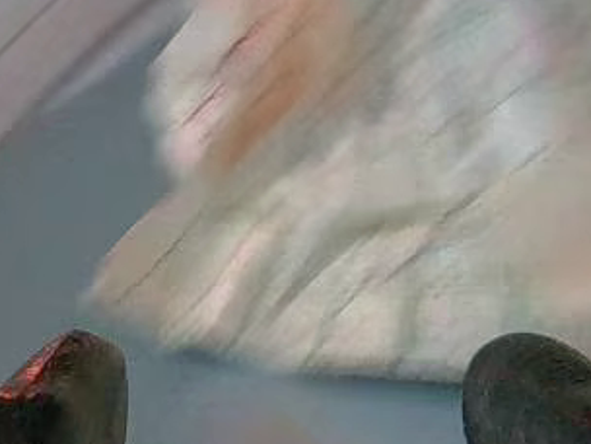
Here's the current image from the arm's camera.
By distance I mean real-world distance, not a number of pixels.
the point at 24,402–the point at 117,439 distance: 0.026 m
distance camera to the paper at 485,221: 0.127 m
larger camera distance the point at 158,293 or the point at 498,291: the point at 158,293
